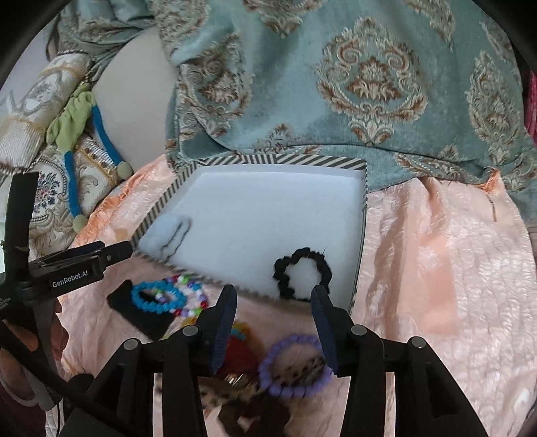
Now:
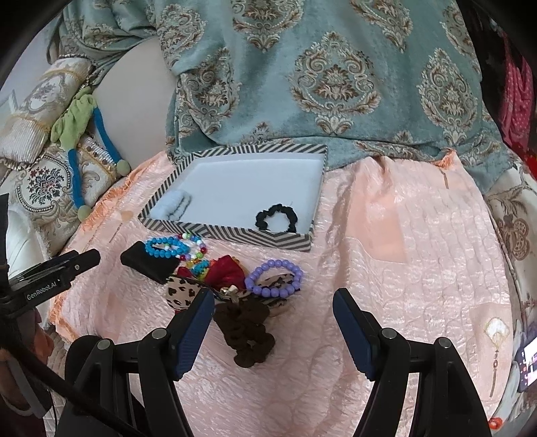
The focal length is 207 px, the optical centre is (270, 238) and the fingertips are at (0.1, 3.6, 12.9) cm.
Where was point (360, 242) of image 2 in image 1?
[413, 318]
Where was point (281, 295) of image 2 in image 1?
[307, 395]
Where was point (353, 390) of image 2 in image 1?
out of view
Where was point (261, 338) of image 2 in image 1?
out of view
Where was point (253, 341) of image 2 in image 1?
out of view
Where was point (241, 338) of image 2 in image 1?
out of view
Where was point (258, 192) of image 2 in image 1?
[277, 222]
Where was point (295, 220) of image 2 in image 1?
[328, 277]
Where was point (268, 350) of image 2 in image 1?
out of view
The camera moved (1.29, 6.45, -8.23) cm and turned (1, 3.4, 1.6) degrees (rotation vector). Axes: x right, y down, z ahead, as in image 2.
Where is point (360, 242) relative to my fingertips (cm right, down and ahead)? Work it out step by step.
In image 1: (413, 318)
Lens distortion: too large to triangulate
Depth by eye ≈ 22.7 cm
Right of the camera ≈ 10.6 cm
Down from the camera ≈ 0.4 cm
From the fingertips = (right, down, depth) − fingertips = (10.6, 0.4, 22.7) − (0.1, 3.6, 12.9) = (10.5, -3.2, 9.8) cm
Would closing now pinch that exact spot? no
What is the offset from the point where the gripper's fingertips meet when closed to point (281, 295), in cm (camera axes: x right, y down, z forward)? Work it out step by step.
In image 1: (307, 395)
Lens distortion: too large to triangulate
Depth by eye ≈ 20.8 cm
Right of the camera = (x − centre x) × depth / focal length = (281 − 270) × 20.8 / 207 = 1.1 cm
Down from the camera = (y − centre y) × depth / focal length = (295 − 238) × 20.8 / 207 = 5.7 cm
From the fingertips = (right, down, depth) − fingertips = (1.1, 5.7, 20.8) − (0.1, 3.6, 12.9) = (1.0, 2.1, 7.9) cm
Would closing now pinch that exact spot? no
